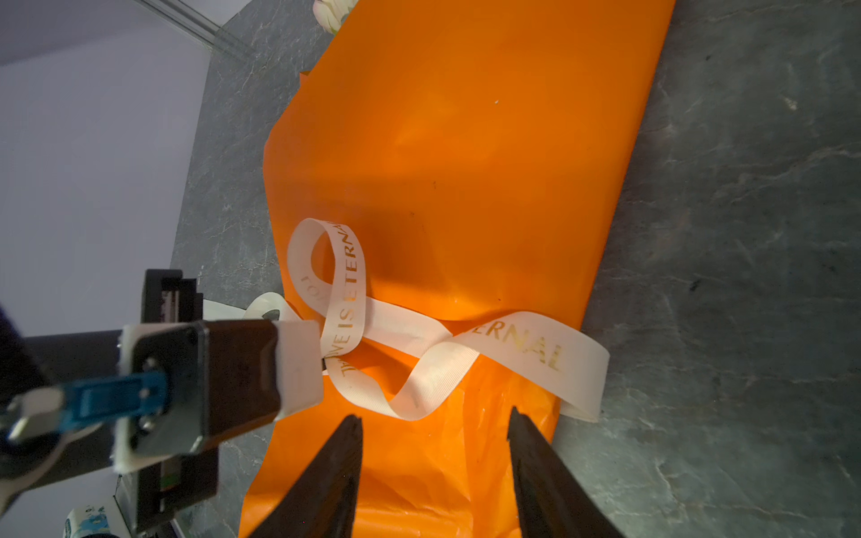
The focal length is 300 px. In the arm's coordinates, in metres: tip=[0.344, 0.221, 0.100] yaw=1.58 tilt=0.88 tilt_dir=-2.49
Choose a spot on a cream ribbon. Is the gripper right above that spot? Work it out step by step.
Cream ribbon: pixel (512, 344)
Spot straight below the gripper: (506, 394)
Error right in the picture ≈ 0.011 m
Error up in the picture ≈ 0.022 m
Picture right, in the arm's axes = (cos(yaw), sin(yaw)) = (cos(1.58), sin(1.58)) = (-0.009, 1.000)
Picture up, in the arm's axes = (-sin(yaw), cos(yaw)) = (-1.000, -0.009)
Move = error right × picture right + error up × picture up = 0.011 × (-0.009, 1.000) + 0.022 × (-1.000, -0.009) = (-0.022, 0.011) m
Target = tip + move = (0.344, 0.221) + (-0.022, 0.011) = (0.322, 0.232) m
Distance to move = √((-0.022)² + 0.011²) = 0.025 m
Lined up (within 0.02 m)? 0.025 ≥ 0.02, so no
